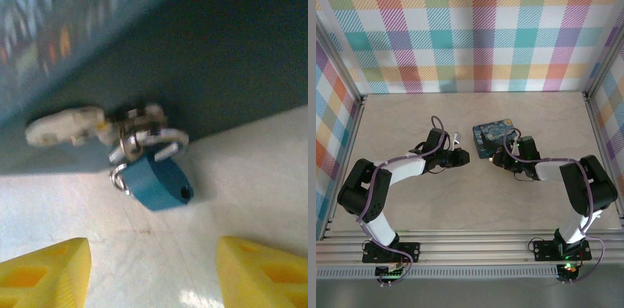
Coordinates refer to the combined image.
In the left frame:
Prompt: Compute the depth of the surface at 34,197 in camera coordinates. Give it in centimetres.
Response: ~20.0 centimetres.

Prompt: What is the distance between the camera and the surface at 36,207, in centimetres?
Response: ~19.7 centimetres.

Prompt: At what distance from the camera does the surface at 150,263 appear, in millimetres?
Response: ~120 millimetres.

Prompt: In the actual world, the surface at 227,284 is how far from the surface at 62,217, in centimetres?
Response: ~12.6 centimetres.

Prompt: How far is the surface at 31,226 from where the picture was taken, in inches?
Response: ~8.0 inches.

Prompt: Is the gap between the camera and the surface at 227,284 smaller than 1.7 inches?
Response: Nope.

